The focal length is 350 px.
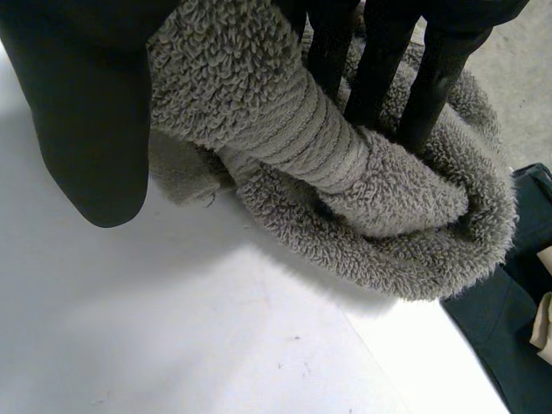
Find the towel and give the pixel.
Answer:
(286, 120)

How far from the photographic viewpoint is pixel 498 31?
51.1 cm

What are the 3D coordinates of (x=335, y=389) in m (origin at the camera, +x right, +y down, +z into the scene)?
(0.024, 0.074, 0.138)

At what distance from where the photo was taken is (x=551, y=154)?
54.0 centimetres

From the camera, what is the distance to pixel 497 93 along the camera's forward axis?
543 millimetres

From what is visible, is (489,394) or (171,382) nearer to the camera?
(171,382)

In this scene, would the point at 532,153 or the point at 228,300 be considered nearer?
the point at 228,300

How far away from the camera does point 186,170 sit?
12.2 centimetres

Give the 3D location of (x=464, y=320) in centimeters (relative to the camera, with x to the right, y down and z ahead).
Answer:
(11.8, 7.1, 21.5)

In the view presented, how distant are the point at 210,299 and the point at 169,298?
0.01 metres

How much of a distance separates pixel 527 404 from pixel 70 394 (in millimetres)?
250

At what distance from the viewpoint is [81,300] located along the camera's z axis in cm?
9.6

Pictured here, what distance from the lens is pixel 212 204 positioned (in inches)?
5.04

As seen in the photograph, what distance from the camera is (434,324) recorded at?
19.2 centimetres

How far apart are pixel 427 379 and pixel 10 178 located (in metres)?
0.20

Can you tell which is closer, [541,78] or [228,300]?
[228,300]

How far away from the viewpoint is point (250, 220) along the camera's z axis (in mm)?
136

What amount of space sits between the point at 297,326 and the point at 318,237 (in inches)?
1.43
